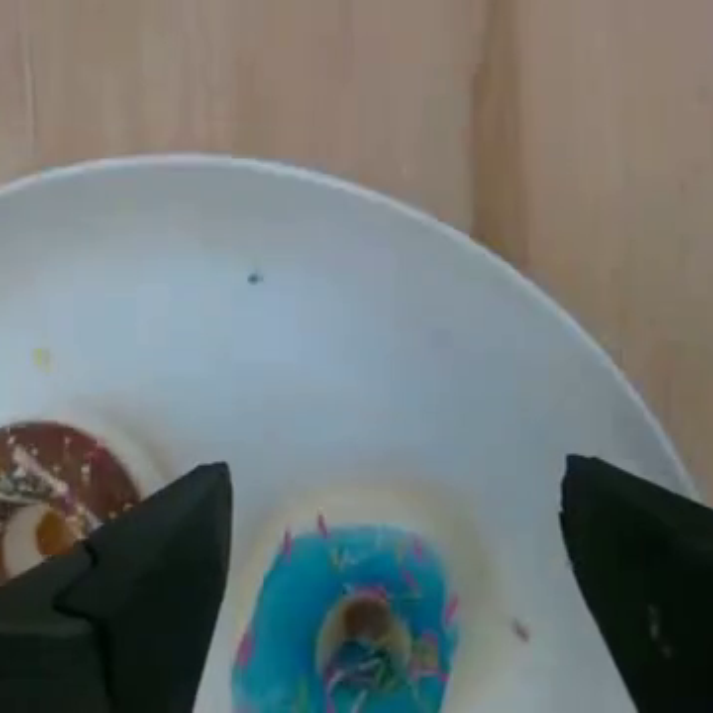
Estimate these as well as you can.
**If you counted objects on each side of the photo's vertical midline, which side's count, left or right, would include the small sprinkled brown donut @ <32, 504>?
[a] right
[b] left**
[b] left

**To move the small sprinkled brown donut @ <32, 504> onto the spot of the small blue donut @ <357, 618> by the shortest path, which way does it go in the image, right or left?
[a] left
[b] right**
[b] right

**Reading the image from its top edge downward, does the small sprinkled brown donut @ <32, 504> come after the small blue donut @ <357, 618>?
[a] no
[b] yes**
[a] no

